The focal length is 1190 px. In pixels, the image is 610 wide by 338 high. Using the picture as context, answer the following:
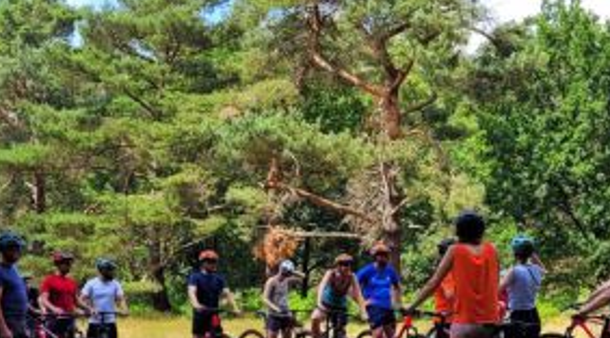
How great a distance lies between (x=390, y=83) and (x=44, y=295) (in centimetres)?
2471

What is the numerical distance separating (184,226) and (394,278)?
28.4 metres

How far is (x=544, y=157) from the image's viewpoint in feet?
141

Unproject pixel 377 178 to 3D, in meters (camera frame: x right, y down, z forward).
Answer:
(2.21, 0.30, 36.61)

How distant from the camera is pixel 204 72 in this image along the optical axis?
44741 millimetres

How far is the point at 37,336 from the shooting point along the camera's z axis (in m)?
11.7

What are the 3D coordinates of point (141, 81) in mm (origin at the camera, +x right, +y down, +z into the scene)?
(-6135, -3283, 44796)

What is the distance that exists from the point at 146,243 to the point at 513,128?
1403 cm

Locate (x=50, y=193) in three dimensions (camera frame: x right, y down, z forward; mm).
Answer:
(-10458, 1018, 48714)

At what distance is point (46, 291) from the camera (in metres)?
13.7

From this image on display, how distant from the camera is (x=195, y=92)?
4478cm

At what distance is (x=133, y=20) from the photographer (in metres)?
44.1

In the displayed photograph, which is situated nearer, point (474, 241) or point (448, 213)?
point (474, 241)

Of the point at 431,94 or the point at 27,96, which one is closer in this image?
the point at 431,94

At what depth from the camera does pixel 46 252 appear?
146ft

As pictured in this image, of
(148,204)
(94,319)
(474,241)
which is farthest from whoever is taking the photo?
(148,204)

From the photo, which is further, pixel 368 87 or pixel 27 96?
pixel 27 96

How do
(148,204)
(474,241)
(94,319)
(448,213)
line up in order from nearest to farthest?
1. (474,241)
2. (94,319)
3. (448,213)
4. (148,204)

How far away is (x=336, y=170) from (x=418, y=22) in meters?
5.38

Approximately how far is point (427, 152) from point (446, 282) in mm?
27583

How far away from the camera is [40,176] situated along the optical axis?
1857 inches

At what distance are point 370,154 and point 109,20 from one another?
14.0 m

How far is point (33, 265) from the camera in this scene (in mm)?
43633
